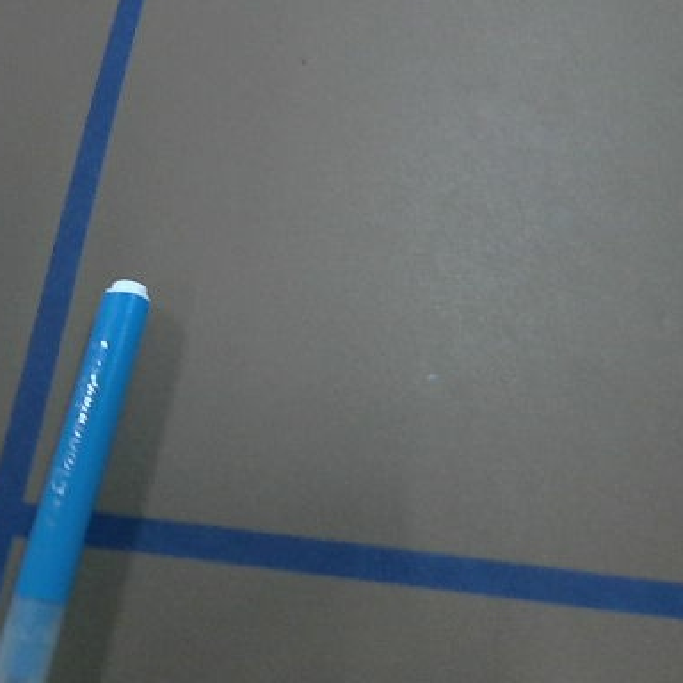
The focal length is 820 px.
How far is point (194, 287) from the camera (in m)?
0.279
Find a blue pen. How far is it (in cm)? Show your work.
Location: (24, 651)
Opposite edges: (48, 478), (96, 492)
Span in the image = sqrt((96 - 48)^2 + (492 - 478)^2) = 50 px
Physical span ≈ 1.4 cm
Distance = focal length * physical span / span in the image = 820 * 1.4 / 50 = 23.0 cm
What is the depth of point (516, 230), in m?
0.293
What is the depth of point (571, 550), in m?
0.242
